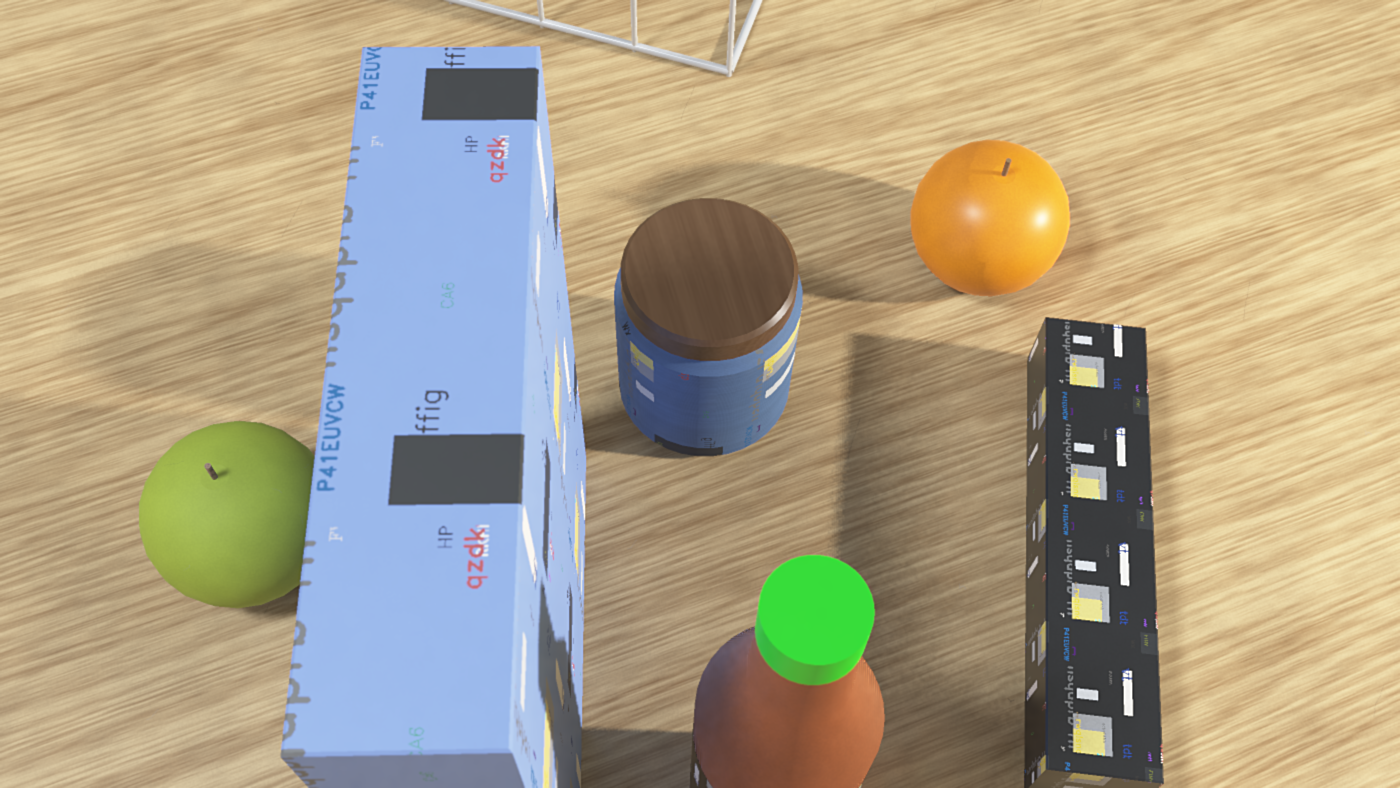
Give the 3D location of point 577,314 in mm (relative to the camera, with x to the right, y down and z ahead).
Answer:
(-58, -38, 683)

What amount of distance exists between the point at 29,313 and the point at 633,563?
31.3 cm

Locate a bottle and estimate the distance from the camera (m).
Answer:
[793,687], 0.384 m

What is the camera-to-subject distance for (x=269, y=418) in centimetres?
65.3

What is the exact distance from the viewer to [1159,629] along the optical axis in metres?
0.613

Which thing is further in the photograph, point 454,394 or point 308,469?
point 308,469

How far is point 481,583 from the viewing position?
1.088ft

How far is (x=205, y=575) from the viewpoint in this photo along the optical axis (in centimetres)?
56.0

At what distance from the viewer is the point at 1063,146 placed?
73.7cm

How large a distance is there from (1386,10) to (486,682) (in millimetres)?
688

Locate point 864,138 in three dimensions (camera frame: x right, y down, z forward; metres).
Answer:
(0.084, -0.131, 0.737)

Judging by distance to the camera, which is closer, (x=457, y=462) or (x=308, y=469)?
(x=457, y=462)

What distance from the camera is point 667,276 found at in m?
0.576

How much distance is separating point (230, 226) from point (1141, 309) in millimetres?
444

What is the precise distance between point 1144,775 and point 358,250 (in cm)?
35.8

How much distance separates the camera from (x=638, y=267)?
578mm

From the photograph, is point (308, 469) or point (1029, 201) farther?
point (1029, 201)

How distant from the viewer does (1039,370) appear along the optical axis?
643 millimetres
